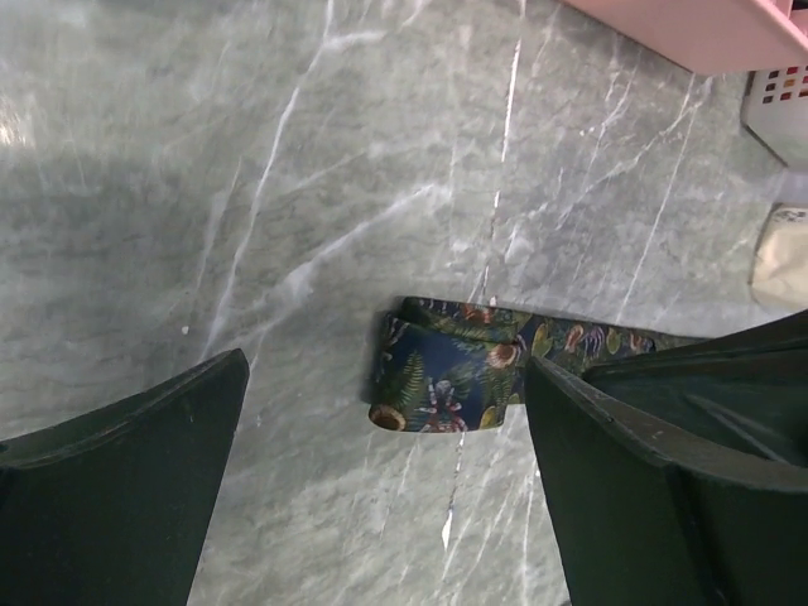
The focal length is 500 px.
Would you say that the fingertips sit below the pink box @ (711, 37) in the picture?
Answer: Yes.
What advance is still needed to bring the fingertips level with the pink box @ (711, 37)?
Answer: About 0.225 m, forward only.
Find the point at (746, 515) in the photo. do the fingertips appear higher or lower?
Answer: The fingertips are higher in the photo.
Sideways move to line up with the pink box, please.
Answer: Approximately 0.184 m to the right.
